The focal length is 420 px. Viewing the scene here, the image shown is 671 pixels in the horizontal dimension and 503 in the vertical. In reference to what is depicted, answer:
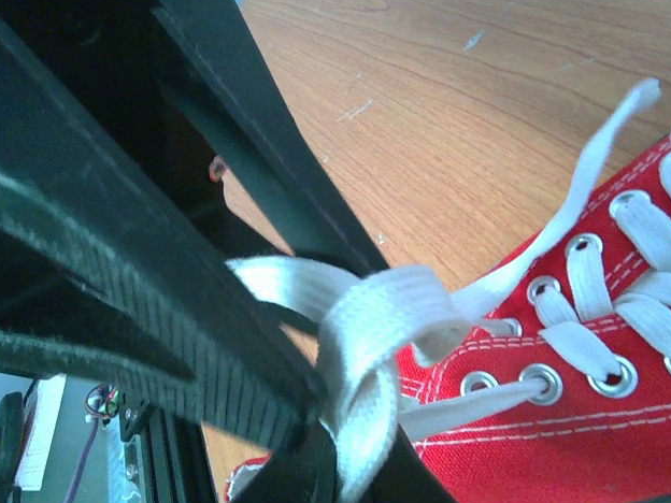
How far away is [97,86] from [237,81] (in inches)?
1.34

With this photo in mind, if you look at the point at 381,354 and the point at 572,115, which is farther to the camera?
the point at 572,115

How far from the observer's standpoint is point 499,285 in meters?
0.129

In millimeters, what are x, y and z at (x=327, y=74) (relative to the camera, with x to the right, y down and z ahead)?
(-6, -142, 337)

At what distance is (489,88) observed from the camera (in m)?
0.215

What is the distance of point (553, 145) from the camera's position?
0.181 m

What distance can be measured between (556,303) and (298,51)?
0.351m

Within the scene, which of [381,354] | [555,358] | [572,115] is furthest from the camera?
[572,115]

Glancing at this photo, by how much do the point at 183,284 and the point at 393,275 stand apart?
0.032 m

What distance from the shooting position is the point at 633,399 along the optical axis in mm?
95

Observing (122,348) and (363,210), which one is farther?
(363,210)

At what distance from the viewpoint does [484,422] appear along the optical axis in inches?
4.24

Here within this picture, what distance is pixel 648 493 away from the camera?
0.101 metres

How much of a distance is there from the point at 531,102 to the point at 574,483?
0.160 m

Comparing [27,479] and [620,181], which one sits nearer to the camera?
[620,181]

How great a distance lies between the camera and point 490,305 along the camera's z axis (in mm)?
128

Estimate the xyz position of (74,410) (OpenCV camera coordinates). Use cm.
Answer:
(-36.2, 22.0, 58.2)

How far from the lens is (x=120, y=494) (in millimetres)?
388

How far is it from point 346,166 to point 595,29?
0.500ft

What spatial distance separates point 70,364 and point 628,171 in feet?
0.475

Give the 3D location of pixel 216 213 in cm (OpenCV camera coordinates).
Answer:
(-3.0, -1.0, 10.7)

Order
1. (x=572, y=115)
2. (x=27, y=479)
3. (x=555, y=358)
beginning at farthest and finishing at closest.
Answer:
(x=27, y=479)
(x=572, y=115)
(x=555, y=358)

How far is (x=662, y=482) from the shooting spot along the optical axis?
0.320 feet
